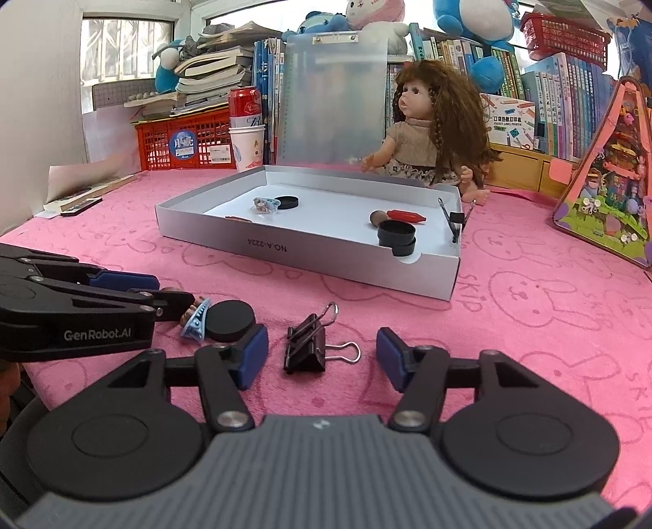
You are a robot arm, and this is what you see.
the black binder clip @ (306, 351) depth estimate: 0.15 metres
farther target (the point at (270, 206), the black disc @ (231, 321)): the point at (270, 206)
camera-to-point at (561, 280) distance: 0.22 metres
